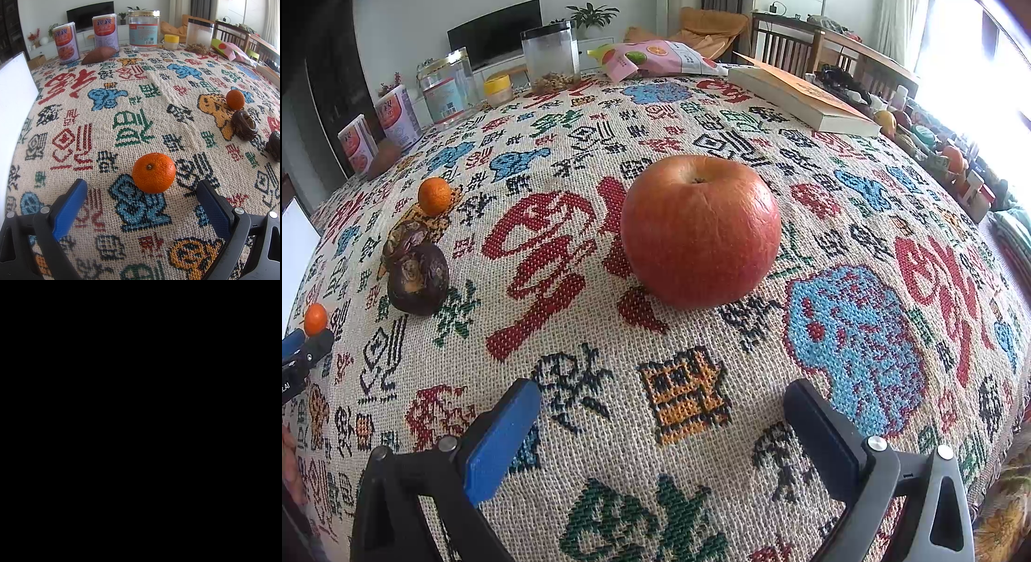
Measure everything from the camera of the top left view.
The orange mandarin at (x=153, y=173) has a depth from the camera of 95 mm.
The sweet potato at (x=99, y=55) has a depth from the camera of 272 mm.
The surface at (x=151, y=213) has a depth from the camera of 99 mm.
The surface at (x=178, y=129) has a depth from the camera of 150 mm.
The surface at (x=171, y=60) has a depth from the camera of 286 mm.
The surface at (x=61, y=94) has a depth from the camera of 206 mm.
